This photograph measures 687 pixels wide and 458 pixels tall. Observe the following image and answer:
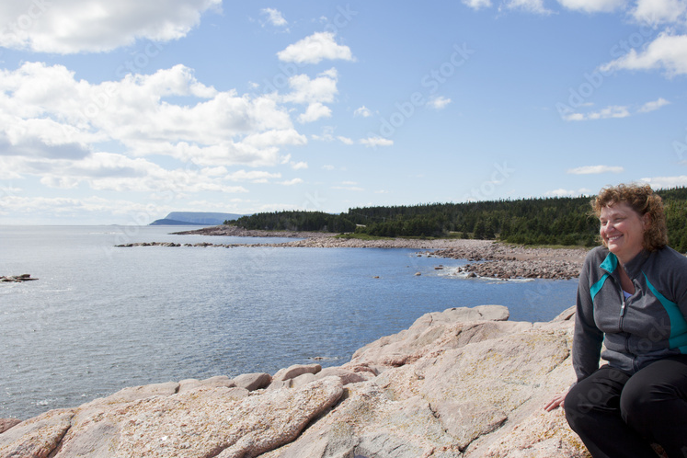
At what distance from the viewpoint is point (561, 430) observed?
495 cm

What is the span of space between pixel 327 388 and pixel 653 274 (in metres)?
5.13

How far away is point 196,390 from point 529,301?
3633 cm

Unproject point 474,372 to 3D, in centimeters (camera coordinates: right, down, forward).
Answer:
(210, 232, 794)

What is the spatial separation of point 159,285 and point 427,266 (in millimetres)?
38519

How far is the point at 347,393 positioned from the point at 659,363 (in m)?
4.78

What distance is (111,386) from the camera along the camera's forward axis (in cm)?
1948

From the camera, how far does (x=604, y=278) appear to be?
464 cm

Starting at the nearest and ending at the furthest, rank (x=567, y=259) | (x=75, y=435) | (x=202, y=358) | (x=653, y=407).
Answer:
1. (x=653, y=407)
2. (x=75, y=435)
3. (x=202, y=358)
4. (x=567, y=259)

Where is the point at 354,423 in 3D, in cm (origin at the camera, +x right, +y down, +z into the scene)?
(16, 273, 696)

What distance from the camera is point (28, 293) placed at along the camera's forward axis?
43.1m

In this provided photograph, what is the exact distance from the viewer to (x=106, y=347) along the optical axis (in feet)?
83.0

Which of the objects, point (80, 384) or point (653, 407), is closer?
point (653, 407)

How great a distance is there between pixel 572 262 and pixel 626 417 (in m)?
74.1

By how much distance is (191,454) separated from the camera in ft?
23.3

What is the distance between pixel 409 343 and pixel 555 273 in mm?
49219

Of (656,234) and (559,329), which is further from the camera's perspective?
(559,329)

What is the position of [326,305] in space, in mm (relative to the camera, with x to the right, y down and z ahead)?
(-1235, 5902, 38179)

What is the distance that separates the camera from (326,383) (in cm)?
815

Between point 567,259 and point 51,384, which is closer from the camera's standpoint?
point 51,384

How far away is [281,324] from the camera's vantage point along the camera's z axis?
1224 inches

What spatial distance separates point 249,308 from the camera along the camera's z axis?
121 ft

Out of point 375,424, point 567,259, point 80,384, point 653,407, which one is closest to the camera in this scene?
point 653,407
